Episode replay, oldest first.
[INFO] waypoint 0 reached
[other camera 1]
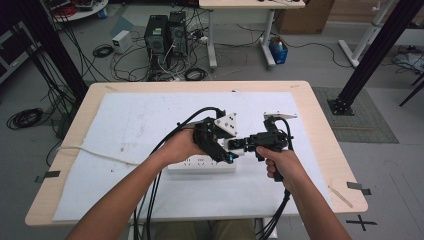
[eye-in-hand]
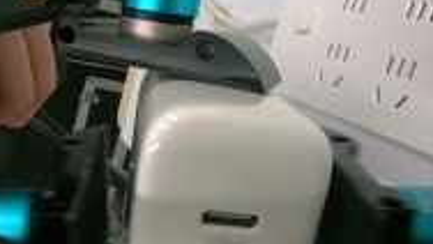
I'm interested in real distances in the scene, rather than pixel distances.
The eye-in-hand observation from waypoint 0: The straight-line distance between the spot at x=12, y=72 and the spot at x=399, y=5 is 17.5cm.
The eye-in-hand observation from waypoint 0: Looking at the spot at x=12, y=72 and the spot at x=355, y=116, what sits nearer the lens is the spot at x=12, y=72.
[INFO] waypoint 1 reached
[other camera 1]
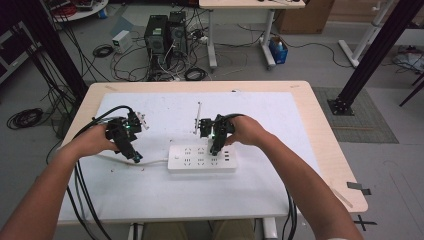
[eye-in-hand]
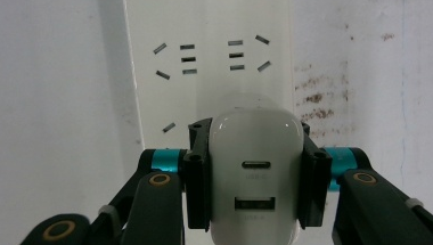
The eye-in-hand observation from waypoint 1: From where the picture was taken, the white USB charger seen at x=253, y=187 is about 8.4cm away.
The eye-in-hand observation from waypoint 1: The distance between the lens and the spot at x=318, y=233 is 17.5cm.
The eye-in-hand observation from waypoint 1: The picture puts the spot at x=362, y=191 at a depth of 6.3cm.
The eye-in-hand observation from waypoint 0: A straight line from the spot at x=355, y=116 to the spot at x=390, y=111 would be 2.0cm long.
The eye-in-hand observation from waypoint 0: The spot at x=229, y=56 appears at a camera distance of 7.3cm.
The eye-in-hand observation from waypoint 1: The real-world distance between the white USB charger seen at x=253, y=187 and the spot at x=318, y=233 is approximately 12.3cm.
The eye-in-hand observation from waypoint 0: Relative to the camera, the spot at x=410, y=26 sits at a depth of 23.3cm.
